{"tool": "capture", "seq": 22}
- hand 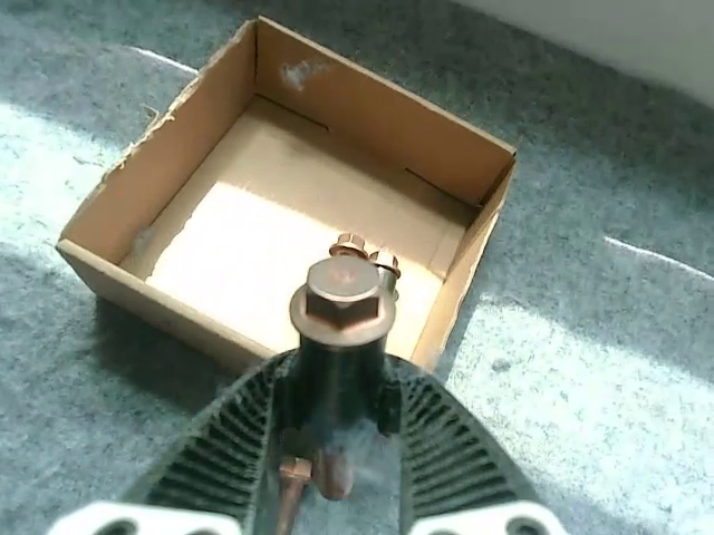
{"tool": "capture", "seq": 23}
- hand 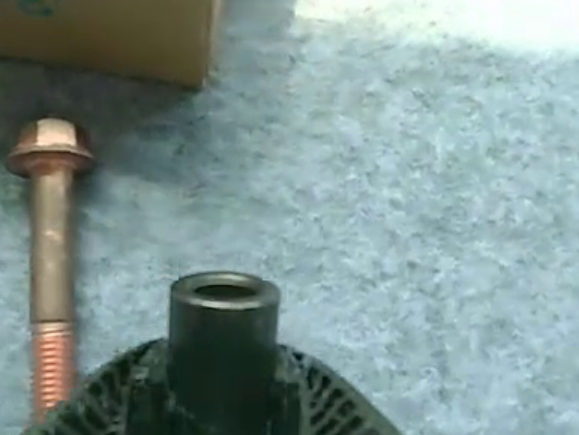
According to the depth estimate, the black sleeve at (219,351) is 10.5 cm from the camera.
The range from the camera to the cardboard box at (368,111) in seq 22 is 27.8 cm.
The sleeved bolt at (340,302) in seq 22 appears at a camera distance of 9.4 cm.
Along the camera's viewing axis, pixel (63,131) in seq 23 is 15.2 cm out.
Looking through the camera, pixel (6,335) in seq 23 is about 15.0 cm away.
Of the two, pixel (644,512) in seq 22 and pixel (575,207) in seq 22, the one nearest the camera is pixel (644,512) in seq 22.
